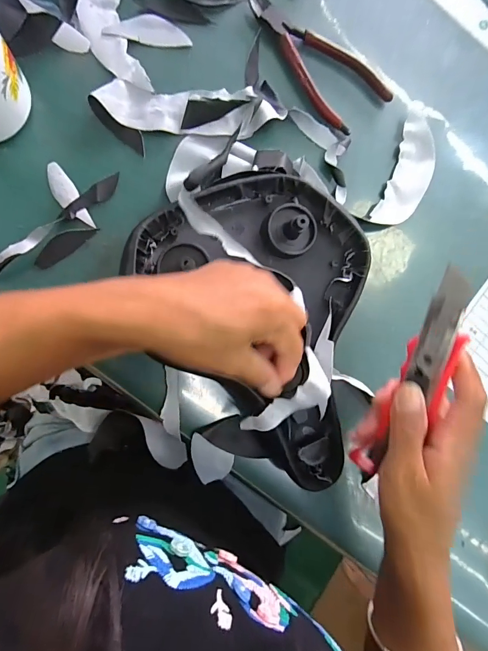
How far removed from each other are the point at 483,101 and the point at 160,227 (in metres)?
0.37

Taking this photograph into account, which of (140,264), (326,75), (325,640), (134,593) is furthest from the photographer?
(326,75)

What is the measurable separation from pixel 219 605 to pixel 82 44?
1.372 feet

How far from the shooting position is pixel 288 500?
1.307 feet

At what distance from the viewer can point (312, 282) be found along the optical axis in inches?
11.24

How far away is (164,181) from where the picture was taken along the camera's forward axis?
1.011 ft

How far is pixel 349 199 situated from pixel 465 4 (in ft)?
0.85

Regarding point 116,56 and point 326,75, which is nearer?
point 116,56

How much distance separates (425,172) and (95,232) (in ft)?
1.04

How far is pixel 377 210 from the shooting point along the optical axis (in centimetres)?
34.8

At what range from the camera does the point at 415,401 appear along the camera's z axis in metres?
0.24

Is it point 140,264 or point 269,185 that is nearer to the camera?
point 140,264

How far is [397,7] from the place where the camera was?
362 mm

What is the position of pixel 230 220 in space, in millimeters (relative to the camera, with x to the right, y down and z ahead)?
(-12, -85, 286)

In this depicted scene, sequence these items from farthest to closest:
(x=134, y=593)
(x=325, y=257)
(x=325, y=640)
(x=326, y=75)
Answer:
(x=326, y=75) → (x=325, y=257) → (x=325, y=640) → (x=134, y=593)

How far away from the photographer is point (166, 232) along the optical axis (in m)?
0.27

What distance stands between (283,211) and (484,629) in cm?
76.7

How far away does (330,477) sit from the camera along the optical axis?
0.30 meters

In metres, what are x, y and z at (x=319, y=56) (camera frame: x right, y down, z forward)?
(0.073, -0.264, 0.344)

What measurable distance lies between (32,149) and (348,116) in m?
0.30

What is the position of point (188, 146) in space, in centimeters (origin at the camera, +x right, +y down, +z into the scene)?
(-5.0, -16.0, 31.0)

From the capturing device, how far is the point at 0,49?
0.23 meters

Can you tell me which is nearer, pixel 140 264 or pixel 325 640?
pixel 325 640
